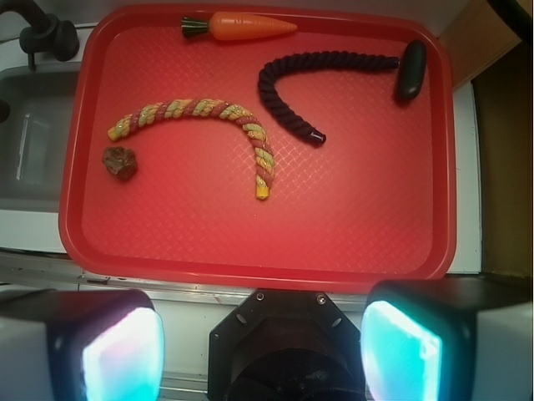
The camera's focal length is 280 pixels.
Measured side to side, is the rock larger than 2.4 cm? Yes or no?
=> yes
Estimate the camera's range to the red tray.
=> In this image, the depth of the red tray is roughly 28.7 cm.
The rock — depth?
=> The rock lies at roughly 27.1 cm from the camera.
